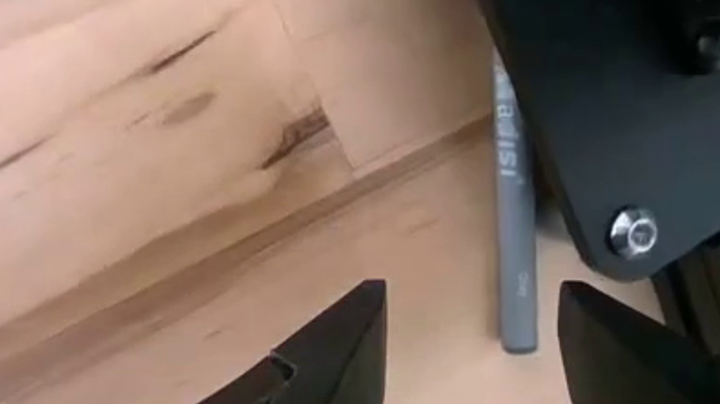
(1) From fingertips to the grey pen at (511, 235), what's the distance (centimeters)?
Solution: 1.6
